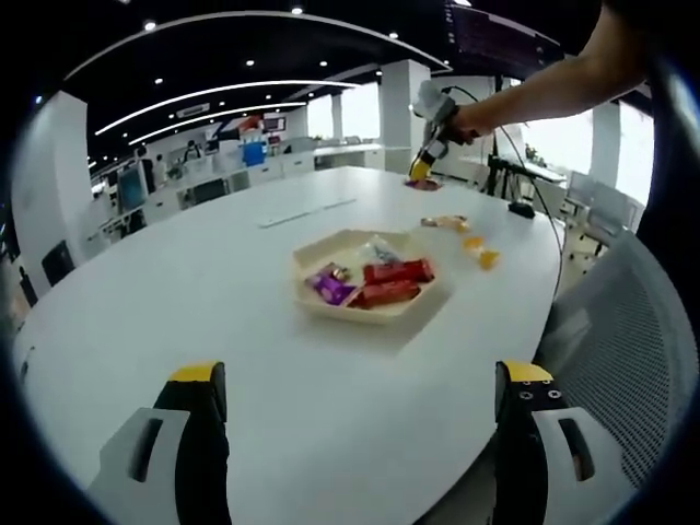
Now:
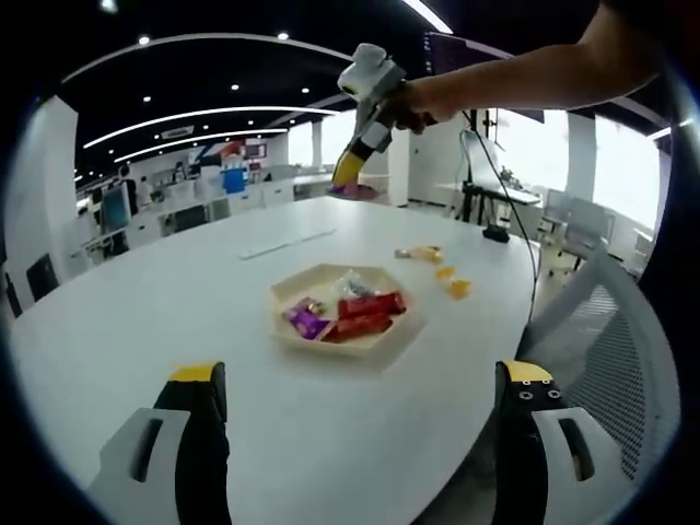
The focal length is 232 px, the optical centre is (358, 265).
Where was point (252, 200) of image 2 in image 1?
[272, 172]
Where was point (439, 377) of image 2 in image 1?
[467, 350]
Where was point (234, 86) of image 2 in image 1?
[249, 62]
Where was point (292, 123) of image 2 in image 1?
[311, 96]
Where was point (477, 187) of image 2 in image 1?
[503, 161]
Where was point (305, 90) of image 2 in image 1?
[323, 63]
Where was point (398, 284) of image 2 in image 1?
[425, 252]
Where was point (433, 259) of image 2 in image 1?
[460, 229]
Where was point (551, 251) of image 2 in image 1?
[573, 233]
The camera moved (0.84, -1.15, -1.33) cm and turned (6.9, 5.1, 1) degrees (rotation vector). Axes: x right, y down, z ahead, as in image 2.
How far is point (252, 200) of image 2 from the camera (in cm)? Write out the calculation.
Same point in image 1: (272, 172)
Lens distortion: too large to triangulate
Depth ≈ 222.3 cm
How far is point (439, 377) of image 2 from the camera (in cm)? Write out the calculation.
Same point in image 1: (467, 350)
Lens distortion: too large to triangulate
Depth ≈ 22.8 cm
